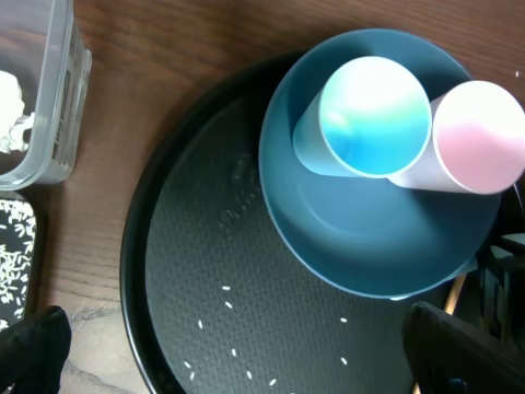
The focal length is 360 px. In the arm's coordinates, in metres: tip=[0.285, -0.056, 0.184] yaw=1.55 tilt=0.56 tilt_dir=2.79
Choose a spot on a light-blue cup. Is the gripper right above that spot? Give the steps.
Light-blue cup: at (362, 130)
Where the gripper would land: (188, 255)
Error right in the image: about 0.127 m
Error up in the image: about 0.098 m
Image right, in the arm's axes = (cos(yaw), sin(yaw)) = (cos(1.55), sin(1.55)) = (0.021, 1.000)
Image up, in the arm's axes = (-sin(yaw), cos(yaw)) = (-1.000, 0.021)
Move = error right * image right + error up * image up = 0.127 * (0.021, 1.000) + 0.098 * (-1.000, 0.021) = (-0.095, 0.129) m
Target = tip + move = (0.285, -0.056) + (-0.095, 0.129) = (0.190, 0.073) m
Distance to move = sqrt((-0.095)^2 + 0.129^2) = 0.160 m
Lined up (within 0.02 m)? 0.160 >= 0.02, so no
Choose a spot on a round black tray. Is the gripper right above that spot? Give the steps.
Round black tray: at (209, 262)
Where the gripper would land: (188, 255)
Error right in the image: about 0.016 m
Error up in the image: about -0.006 m
Image right, in the arm's axes = (cos(yaw), sin(yaw)) = (cos(1.55), sin(1.55)) = (0.021, 1.000)
Image up, in the arm's axes = (-sin(yaw), cos(yaw)) = (-1.000, 0.021)
Move = error right * image right + error up * image up = 0.016 * (0.021, 1.000) + (-0.006) * (-1.000, 0.021) = (0.006, 0.016) m
Target = tip + move = (0.285, -0.056) + (0.006, 0.016) = (0.291, -0.040) m
Distance to move = sqrt(0.006^2 + 0.016^2) = 0.017 m
Lined up (within 0.02 m)? 0.017 < 0.02, so yes
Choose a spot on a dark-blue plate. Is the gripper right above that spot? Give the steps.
Dark-blue plate: at (384, 239)
Where the gripper would land: (188, 255)
Error right in the image: about 0.165 m
Error up in the image: about 0.013 m
Image right, in the arm's axes = (cos(yaw), sin(yaw)) = (cos(1.55), sin(1.55)) = (0.021, 1.000)
Image up, in the arm's axes = (-sin(yaw), cos(yaw)) = (-1.000, 0.021)
Move = error right * image right + error up * image up = 0.165 * (0.021, 1.000) + 0.013 * (-1.000, 0.021) = (-0.010, 0.165) m
Target = tip + move = (0.285, -0.056) + (-0.010, 0.165) = (0.275, 0.109) m
Distance to move = sqrt((-0.010)^2 + 0.165^2) = 0.165 m
Lined up (within 0.02 m)? 0.165 >= 0.02, so no
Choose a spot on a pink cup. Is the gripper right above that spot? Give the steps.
Pink cup: at (474, 159)
Where the gripper would land: (188, 255)
Error right in the image: about 0.181 m
Error up in the image: about 0.070 m
Image right, in the arm's axes = (cos(yaw), sin(yaw)) = (cos(1.55), sin(1.55)) = (0.021, 1.000)
Image up, in the arm's axes = (-sin(yaw), cos(yaw)) = (-1.000, 0.021)
Move = error right * image right + error up * image up = 0.181 * (0.021, 1.000) + 0.070 * (-1.000, 0.021) = (-0.066, 0.182) m
Target = tip + move = (0.285, -0.056) + (-0.066, 0.182) = (0.219, 0.126) m
Distance to move = sqrt((-0.066)^2 + 0.182^2) = 0.194 m
Lined up (within 0.02 m)? 0.194 >= 0.02, so no
